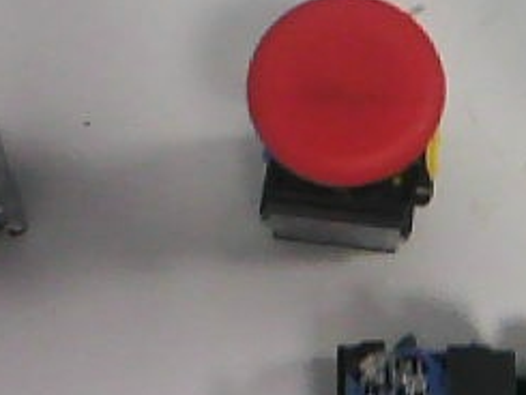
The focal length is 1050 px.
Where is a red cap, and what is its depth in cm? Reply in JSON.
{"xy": [346, 74], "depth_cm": 20.4}
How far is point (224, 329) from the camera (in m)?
0.27
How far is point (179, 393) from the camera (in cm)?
26.1
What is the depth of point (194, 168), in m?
0.28
